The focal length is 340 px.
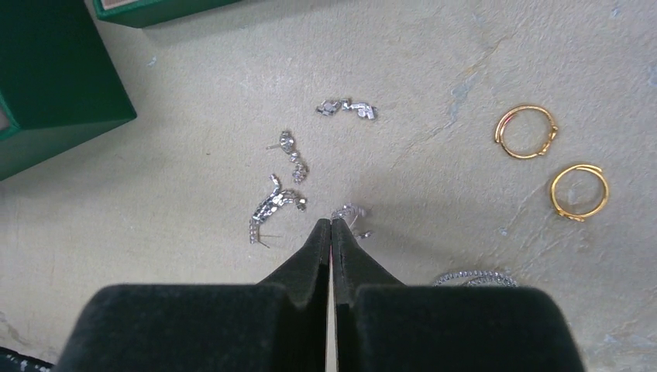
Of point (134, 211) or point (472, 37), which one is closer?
point (472, 37)

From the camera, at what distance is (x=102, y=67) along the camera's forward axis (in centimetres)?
17.0

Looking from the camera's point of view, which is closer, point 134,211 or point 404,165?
point 404,165

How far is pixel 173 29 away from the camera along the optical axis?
6.44 inches

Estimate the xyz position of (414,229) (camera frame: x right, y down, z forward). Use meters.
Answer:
(0.038, 0.018, 0.161)

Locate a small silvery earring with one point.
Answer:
(350, 211)

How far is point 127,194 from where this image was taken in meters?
0.20

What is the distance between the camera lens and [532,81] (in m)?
0.13

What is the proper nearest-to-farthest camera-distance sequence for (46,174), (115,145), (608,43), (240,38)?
(608,43) < (240,38) < (115,145) < (46,174)

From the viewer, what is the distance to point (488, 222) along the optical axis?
15.1 cm

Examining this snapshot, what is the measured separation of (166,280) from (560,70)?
9.24 inches

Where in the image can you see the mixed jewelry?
(297, 171)

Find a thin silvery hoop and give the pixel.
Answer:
(474, 276)

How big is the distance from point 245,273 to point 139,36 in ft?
0.45

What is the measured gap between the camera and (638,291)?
143mm

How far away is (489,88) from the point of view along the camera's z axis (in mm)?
136

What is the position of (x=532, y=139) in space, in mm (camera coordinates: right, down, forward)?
(81, -22, 137)

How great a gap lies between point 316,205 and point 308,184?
1.2 centimetres

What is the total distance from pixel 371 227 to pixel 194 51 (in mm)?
122

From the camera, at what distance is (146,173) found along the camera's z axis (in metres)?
0.19
